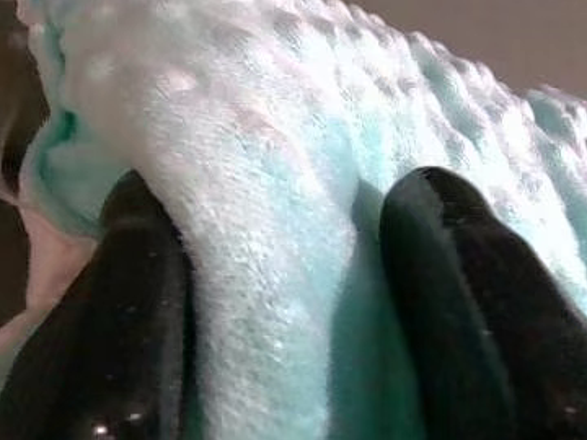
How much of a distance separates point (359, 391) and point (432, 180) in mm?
29

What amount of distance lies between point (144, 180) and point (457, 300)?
1.54 inches

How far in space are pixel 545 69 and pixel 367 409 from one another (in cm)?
35.8

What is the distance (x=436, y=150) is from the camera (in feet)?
0.444

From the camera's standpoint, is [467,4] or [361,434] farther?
[467,4]

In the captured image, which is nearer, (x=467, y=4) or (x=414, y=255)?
(x=414, y=255)

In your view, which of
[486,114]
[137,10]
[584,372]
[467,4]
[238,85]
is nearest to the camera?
[584,372]

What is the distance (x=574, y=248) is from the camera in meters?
0.134

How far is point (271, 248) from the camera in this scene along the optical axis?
0.079m

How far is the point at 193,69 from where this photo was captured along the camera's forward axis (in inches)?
3.92

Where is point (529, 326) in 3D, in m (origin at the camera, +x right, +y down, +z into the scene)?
(0.022, 0.010, 0.066)

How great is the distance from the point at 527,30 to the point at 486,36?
33 mm

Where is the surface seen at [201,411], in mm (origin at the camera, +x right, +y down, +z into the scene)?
(-9, 19, 70)

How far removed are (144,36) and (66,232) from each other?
0.038 metres

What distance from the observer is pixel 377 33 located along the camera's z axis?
0.158 meters

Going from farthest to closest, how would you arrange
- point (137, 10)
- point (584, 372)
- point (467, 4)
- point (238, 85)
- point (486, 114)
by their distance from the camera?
point (467, 4)
point (486, 114)
point (137, 10)
point (238, 85)
point (584, 372)

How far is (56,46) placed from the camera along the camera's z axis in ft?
0.507

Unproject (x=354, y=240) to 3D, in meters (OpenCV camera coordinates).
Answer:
(0.008, 0.003, 0.090)

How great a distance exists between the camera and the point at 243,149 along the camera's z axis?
84 mm

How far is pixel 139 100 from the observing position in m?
0.092

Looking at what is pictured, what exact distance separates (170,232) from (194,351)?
13mm

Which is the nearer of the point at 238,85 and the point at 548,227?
the point at 238,85

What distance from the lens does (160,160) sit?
80 millimetres
